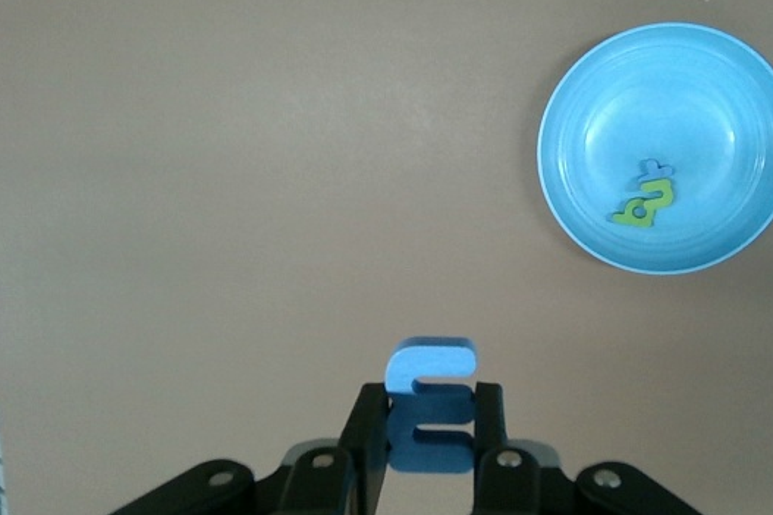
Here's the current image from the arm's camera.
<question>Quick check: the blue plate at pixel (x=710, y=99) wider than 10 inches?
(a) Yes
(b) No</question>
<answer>(b) No</answer>
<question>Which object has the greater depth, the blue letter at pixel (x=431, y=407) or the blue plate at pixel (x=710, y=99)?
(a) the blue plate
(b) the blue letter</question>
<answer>(a) the blue plate</answer>
